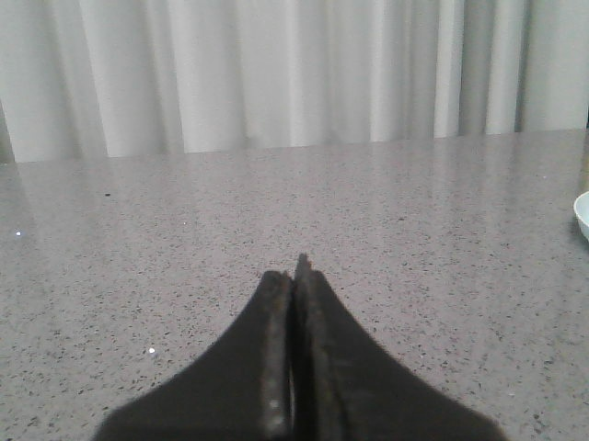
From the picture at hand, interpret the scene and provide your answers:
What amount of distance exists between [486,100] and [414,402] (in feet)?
2.494

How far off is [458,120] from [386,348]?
57.6 cm

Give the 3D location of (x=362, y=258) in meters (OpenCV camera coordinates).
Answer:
(0.052, 0.046, 0.353)

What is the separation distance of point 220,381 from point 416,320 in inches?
8.94

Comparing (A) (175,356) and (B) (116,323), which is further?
(B) (116,323)

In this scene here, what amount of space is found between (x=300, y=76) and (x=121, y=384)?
555 mm

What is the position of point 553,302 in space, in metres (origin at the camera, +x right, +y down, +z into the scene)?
(0.160, 0.064, 0.282)

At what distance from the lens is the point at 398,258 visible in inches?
13.74

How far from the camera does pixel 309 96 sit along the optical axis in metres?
0.717

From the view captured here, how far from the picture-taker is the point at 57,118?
739 millimetres

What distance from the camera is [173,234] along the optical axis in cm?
42.2

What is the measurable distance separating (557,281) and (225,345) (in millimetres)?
293

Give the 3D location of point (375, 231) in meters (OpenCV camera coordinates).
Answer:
(0.072, 0.028, 0.400)

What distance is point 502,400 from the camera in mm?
211

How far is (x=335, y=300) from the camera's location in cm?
10.1

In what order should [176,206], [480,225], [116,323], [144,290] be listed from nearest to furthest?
1. [116,323]
2. [144,290]
3. [480,225]
4. [176,206]

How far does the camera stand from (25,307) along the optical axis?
0.317 metres

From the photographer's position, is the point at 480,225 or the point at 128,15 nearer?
the point at 480,225

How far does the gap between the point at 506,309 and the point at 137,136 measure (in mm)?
626

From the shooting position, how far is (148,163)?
0.702 meters

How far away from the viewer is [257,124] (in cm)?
74.3

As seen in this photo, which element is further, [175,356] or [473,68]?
[473,68]

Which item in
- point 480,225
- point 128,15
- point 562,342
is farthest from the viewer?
point 128,15
